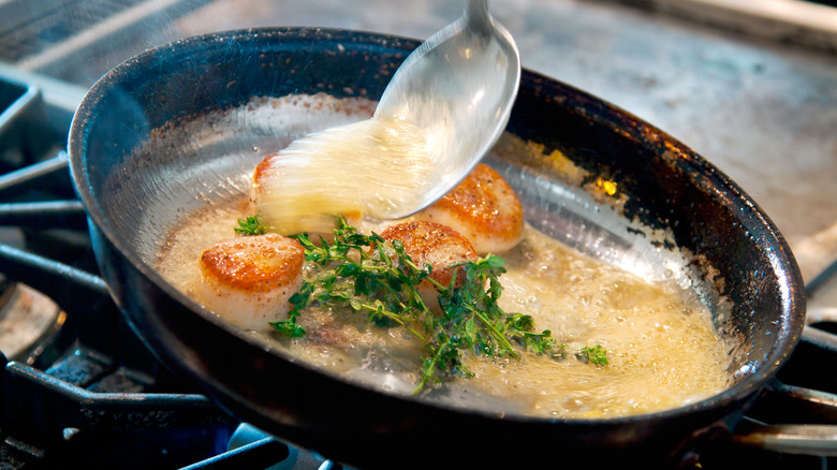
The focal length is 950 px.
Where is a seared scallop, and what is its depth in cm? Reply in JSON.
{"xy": [481, 211], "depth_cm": 34.8}
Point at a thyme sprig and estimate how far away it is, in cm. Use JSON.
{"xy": [402, 306], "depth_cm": 30.5}
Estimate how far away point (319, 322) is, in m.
0.30
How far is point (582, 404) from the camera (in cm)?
29.3
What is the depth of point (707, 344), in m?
0.32
